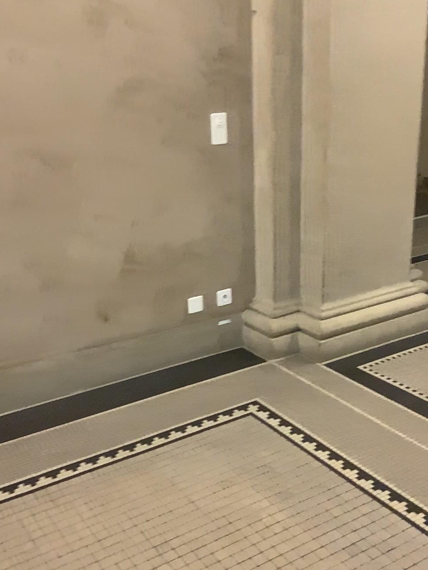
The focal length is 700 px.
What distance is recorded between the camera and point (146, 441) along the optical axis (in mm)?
2848

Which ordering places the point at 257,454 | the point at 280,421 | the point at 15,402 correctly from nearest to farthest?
the point at 257,454 < the point at 280,421 < the point at 15,402

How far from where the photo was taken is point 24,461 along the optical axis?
2.72 meters

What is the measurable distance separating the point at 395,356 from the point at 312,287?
55cm

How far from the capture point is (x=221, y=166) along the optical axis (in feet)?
11.4

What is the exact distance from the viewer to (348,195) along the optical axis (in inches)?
138

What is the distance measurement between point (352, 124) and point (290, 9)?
23.8 inches

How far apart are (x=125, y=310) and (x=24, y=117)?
1009 mm

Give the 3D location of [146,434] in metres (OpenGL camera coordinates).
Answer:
(-0.28, -0.63, -2.90)

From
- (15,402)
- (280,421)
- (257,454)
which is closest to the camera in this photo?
(257,454)

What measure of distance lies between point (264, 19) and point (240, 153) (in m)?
0.63

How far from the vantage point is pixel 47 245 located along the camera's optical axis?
10.1 feet

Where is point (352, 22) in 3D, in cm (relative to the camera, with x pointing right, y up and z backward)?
(64, 121, -324)

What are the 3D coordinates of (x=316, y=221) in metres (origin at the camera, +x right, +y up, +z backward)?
(0.50, 0.31, -3.43)

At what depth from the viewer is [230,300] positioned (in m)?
3.71

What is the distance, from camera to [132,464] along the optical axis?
269 cm

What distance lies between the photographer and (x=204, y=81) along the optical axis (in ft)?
10.8

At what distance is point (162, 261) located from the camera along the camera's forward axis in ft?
11.2

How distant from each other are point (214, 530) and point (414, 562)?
641mm

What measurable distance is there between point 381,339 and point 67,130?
194 cm

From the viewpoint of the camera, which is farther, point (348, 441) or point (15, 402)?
point (15, 402)
